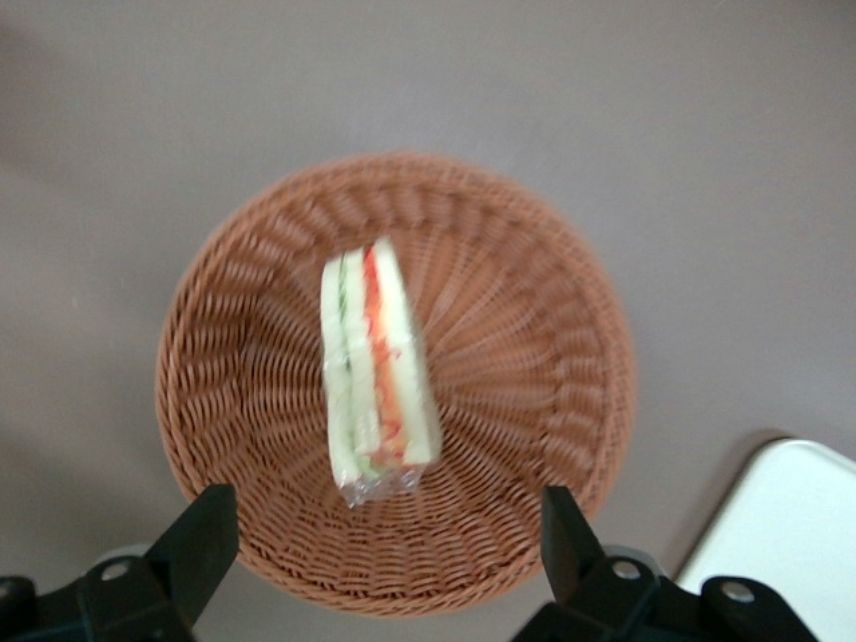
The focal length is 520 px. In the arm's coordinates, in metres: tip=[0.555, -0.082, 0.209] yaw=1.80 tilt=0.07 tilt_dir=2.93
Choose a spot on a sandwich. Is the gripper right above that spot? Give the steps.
Sandwich: at (373, 373)
Going straight down, the gripper lands at: (400, 415)
Offset right in the image ≈ -0.014 m
Offset up in the image ≈ 0.019 m
Image right, in the arm's axes = (cos(yaw), sin(yaw)) = (cos(1.80), sin(1.80)) = (-0.227, 0.974)
Image up, in the arm's axes = (-sin(yaw), cos(yaw)) = (-0.974, -0.227)
Move = offset right × image right + offset up × image up = -0.014 × (-0.227, 0.974) + 0.019 × (-0.974, -0.227) = (-0.015, -0.018) m
New position = tip + move = (0.555, -0.082) + (-0.015, -0.018) = (0.540, -0.100) m
Length of the move = √((-0.015)² + (-0.018)²) = 0.023 m
Lined up (within 0.02 m)? 0.023 ≥ 0.02, so no
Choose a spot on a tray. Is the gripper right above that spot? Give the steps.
Tray: at (791, 534)
Going straight down, the gripper lands at: (400, 415)
Offset right in the image ≈ 0.292 m
Offset up in the image ≈ -0.130 m
Image right, in the arm's axes = (cos(yaw), sin(yaw)) = (cos(1.80), sin(1.80)) = (-0.227, 0.974)
Image up, in the arm's axes = (-sin(yaw), cos(yaw)) = (-0.974, -0.227)
Move = offset right × image right + offset up × image up = 0.292 × (-0.227, 0.974) + (-0.130) × (-0.974, -0.227) = (0.060, 0.314) m
New position = tip + move = (0.555, -0.082) + (0.060, 0.314) = (0.615, 0.232) m
Length of the move = √(0.060² + 0.314²) = 0.320 m
Lined up (within 0.02 m)? 0.320 ≥ 0.02, so no
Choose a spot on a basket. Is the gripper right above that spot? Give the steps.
Basket: at (535, 321)
Going straight down, the gripper lands at: (400, 415)
Offset right in the image ≈ 0.090 m
Offset up in the image ≈ 0.035 m
Image right, in the arm's axes = (cos(yaw), sin(yaw)) = (cos(1.80), sin(1.80)) = (-0.227, 0.974)
Image up, in the arm's axes = (-sin(yaw), cos(yaw)) = (-0.974, -0.227)
Move = offset right × image right + offset up × image up = 0.090 × (-0.227, 0.974) + 0.035 × (-0.974, -0.227) = (-0.055, 0.080) m
New position = tip + move = (0.555, -0.082) + (-0.055, 0.080) = (0.500, -0.002) m
Length of the move = √((-0.055)² + 0.080²) = 0.097 m
Lined up (within 0.02 m)? 0.097 ≥ 0.02, so no
